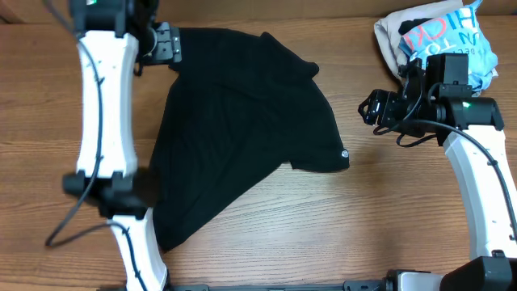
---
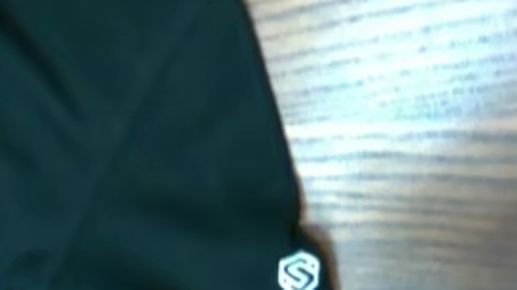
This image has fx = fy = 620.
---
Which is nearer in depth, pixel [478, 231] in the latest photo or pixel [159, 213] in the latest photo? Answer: pixel [478, 231] in the latest photo
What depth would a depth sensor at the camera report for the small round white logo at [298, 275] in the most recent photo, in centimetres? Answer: approximately 28.7 cm
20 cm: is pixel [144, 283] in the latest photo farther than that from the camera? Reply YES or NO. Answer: YES
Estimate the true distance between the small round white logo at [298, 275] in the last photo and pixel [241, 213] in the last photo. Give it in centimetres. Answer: approximately 3.8 cm
